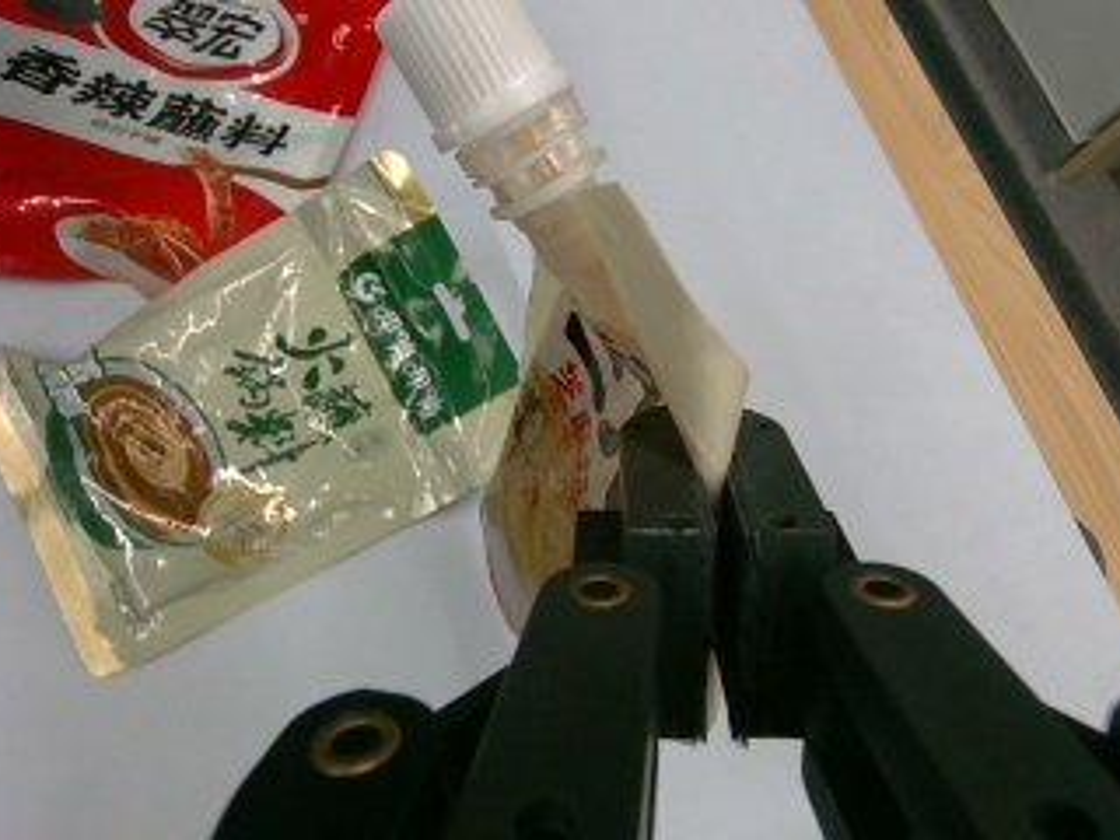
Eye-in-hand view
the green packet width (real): 118 mm
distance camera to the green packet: 282 mm
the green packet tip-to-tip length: 173 mm
